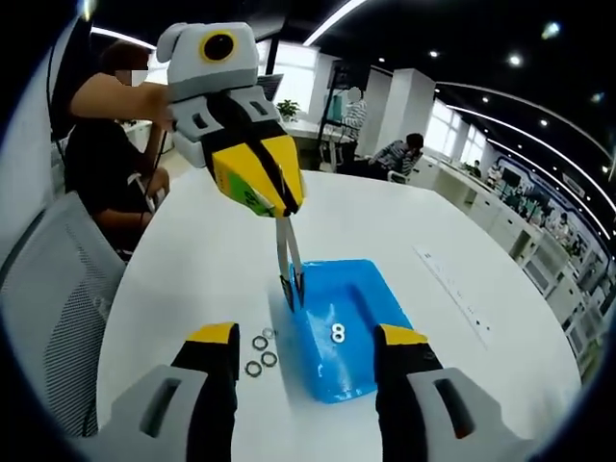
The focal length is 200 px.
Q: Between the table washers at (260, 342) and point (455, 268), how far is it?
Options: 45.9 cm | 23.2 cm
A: 45.9 cm
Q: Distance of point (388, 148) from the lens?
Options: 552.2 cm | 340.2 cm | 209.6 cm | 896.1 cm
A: 209.6 cm
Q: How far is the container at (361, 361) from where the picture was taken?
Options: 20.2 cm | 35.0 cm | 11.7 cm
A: 20.2 cm
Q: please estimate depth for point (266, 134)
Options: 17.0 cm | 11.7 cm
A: 11.7 cm
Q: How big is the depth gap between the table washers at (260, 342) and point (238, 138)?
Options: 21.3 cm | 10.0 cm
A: 10.0 cm
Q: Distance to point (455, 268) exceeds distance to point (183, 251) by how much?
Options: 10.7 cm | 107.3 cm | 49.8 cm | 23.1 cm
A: 10.7 cm
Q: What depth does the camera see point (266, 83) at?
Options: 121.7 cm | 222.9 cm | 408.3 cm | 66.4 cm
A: 66.4 cm
